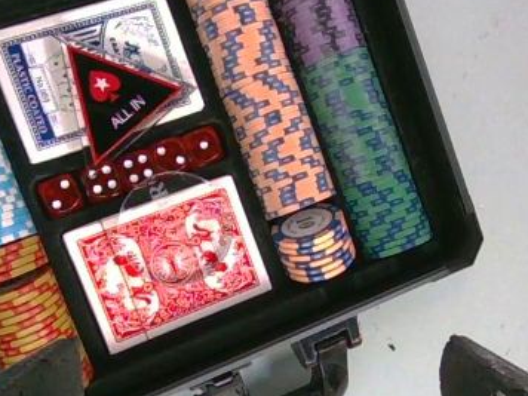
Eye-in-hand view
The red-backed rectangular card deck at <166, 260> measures 8.9 cm across.
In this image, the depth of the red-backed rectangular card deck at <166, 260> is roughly 32.2 cm.
